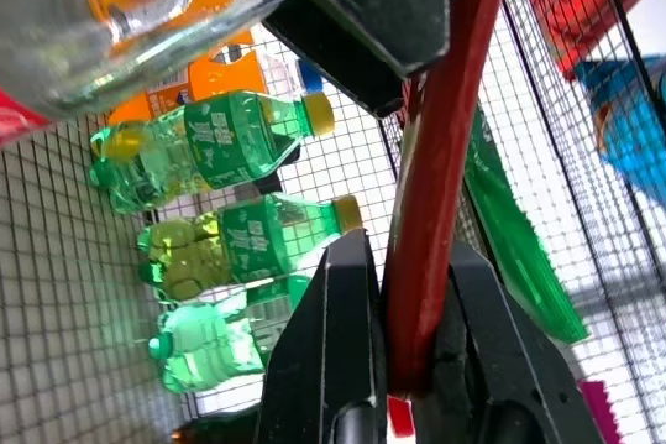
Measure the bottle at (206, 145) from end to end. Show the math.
Actual span ≈ 16.3 cm
Edge pixels: (90, 178), (331, 110)
Apparent span = √((331 - 90)² + (178 - 110)²) = 250 px
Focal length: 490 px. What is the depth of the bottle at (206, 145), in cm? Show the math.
Depth = focal length × actual span / apparent span = 490 × 16.3 / 250 = 31.9 cm
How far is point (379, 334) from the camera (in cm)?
7.0
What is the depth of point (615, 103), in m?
0.330
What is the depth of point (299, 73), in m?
0.375
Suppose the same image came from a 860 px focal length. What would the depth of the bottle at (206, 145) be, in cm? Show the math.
Depth = focal length × actual span / apparent span = 860 × 16.3 / 250 = 56.1 cm
